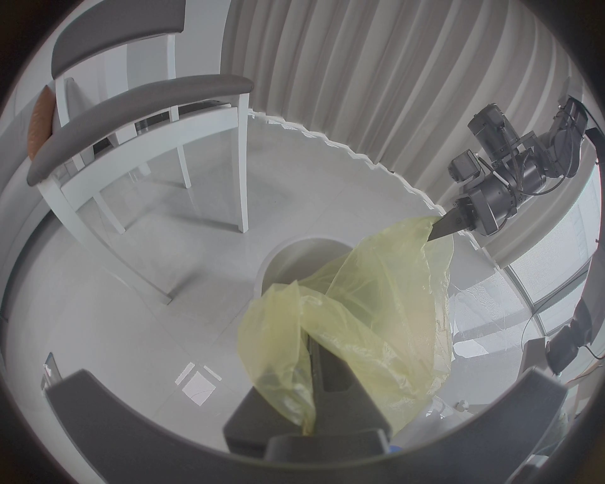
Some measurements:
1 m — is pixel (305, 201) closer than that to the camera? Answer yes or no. Yes.
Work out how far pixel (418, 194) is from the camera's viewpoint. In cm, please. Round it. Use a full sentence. Along the camera's viewing axis, pixel (418, 194) is 113 cm out.
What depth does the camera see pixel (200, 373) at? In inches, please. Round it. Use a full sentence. The distance between the lens and pixel (200, 373) is 11 in.
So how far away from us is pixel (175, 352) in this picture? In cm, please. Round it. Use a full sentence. In this image, the depth of pixel (175, 352) is roughly 30 cm.
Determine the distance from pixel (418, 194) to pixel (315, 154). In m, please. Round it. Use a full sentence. Pixel (418, 194) and pixel (315, 154) are 0.88 m apart.
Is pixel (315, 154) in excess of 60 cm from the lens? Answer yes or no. Yes.
